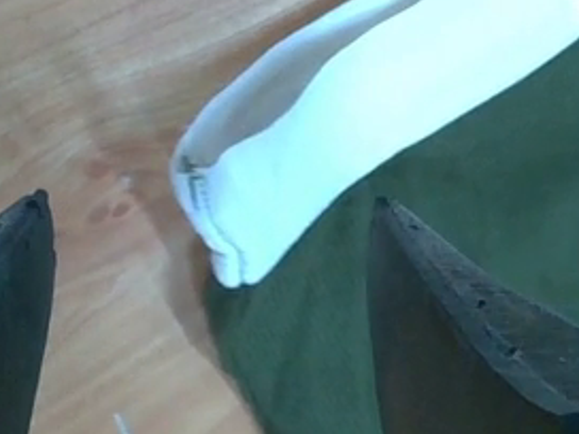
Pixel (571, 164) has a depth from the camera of 10 inches.
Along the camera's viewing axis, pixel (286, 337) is 9 inches out.
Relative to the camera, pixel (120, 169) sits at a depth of 8 inches.
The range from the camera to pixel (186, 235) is 9 inches.
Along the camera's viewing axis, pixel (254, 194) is 8 inches out.
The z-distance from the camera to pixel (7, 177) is 8 inches.
